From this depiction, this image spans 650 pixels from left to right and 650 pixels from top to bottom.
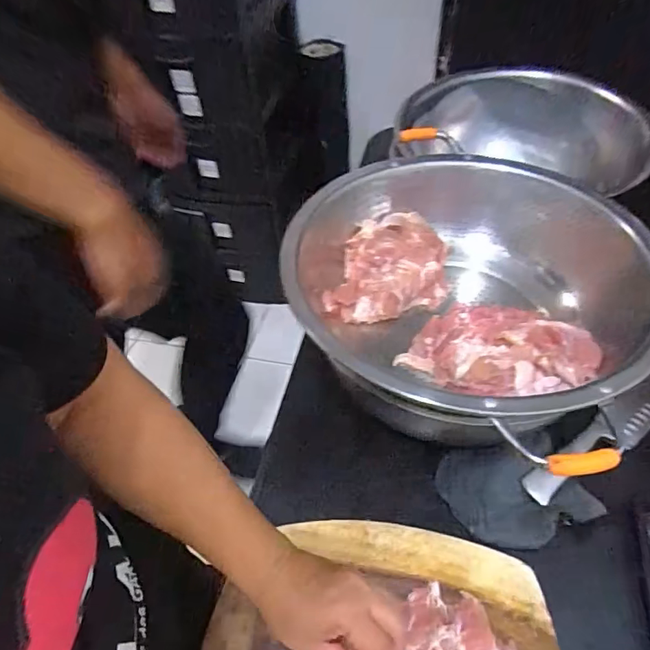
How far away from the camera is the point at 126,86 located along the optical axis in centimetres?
93.1

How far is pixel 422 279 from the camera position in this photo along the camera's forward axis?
23.87 inches

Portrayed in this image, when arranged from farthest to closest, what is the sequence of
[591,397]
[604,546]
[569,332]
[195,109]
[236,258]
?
[236,258]
[195,109]
[569,332]
[604,546]
[591,397]

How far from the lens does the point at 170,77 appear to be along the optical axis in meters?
1.197

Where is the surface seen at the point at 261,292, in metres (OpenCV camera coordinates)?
(-0.226, -0.111, 1.757)

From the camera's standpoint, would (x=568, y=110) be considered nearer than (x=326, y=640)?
No

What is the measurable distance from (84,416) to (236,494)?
12.5cm

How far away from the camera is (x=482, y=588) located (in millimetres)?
413

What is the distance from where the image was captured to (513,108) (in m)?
0.762

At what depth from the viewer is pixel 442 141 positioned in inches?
26.47

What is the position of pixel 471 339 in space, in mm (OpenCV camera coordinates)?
(151, 16, 501)

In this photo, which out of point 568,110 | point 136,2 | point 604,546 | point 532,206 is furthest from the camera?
point 136,2

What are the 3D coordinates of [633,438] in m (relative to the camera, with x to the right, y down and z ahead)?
(0.337, 0.124, 0.514)

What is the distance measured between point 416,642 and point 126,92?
0.981 metres

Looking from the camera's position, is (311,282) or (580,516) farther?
(311,282)

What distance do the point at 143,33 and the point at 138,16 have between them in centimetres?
3.7

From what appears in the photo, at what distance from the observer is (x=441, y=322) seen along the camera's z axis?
0.549 meters

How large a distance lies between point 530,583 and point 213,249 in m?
1.392

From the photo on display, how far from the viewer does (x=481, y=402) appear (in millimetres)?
375

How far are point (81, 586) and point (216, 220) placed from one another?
1376 millimetres

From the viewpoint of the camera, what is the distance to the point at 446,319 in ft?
1.806

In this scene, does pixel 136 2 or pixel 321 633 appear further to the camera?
pixel 136 2

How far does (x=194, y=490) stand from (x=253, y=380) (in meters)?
1.121
